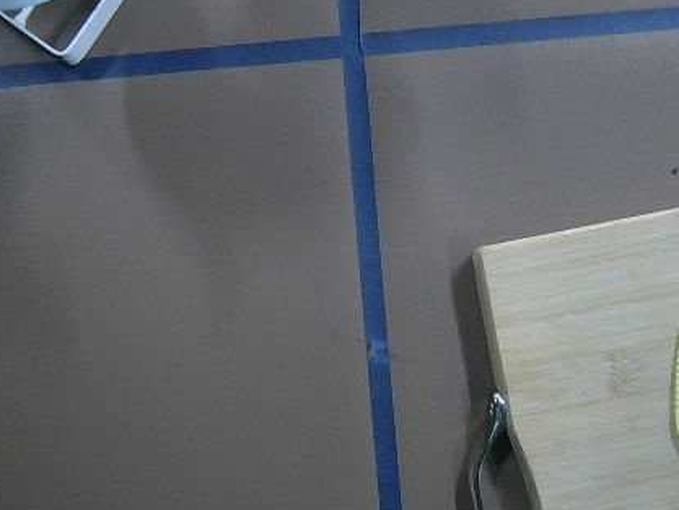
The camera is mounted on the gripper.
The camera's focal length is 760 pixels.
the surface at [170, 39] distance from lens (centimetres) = 33.7
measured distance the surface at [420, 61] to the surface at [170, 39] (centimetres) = 10.9
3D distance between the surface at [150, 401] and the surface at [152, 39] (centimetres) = 15.7
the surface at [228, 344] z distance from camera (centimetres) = 32.5
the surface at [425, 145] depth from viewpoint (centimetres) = 33.3
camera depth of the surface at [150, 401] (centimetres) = 32.3
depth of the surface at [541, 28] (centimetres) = 33.7
